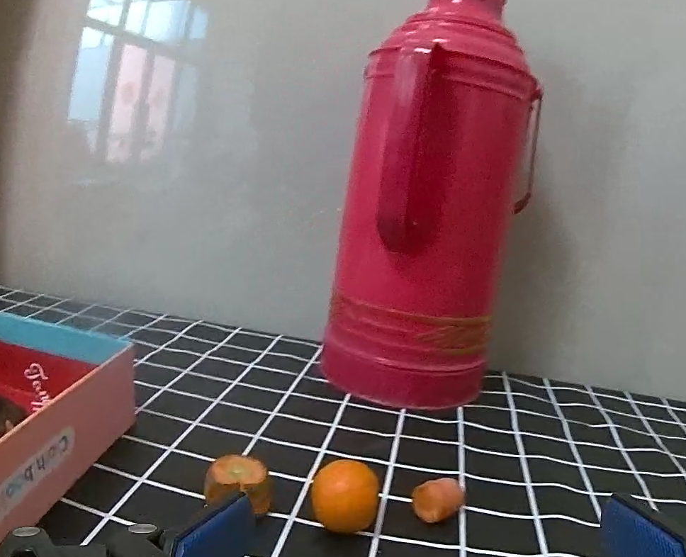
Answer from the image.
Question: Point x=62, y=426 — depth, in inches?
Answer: 10

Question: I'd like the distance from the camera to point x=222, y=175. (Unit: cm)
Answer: 57

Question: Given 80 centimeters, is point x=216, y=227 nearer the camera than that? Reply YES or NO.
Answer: YES

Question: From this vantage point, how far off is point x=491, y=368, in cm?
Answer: 54

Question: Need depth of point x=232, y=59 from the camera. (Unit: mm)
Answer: 550

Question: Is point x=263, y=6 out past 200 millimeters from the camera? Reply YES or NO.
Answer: YES

